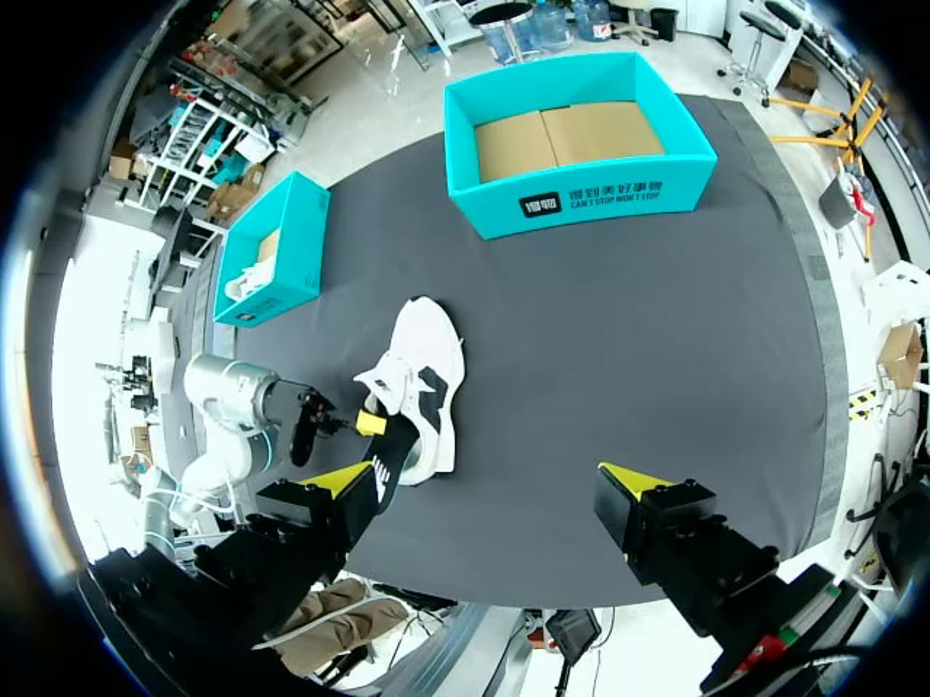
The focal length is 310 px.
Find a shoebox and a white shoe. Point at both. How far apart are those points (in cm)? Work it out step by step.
Shoebox: pixel (567, 138), depth ≈ 45.0 cm
White shoe: pixel (417, 376), depth ≈ 41.8 cm
Offset across the image ≈ 50.1 cm
Depth offset = 45.0 - 41.8 = 3.2 cm
Total distance = √(offset across the image² + depth offset²) = √(50.1² + 3.2²) = 50.2 cm
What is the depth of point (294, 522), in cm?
6.8
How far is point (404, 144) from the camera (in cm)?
159.8
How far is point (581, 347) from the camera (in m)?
0.429
